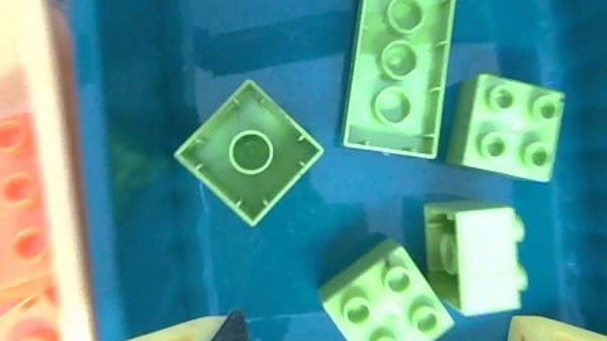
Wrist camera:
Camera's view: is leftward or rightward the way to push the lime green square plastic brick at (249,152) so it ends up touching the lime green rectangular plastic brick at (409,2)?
rightward
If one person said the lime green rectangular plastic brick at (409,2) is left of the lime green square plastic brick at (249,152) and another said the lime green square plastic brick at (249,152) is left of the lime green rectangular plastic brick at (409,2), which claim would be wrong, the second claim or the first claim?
the first claim
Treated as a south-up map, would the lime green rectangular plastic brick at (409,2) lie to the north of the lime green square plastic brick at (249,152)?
no
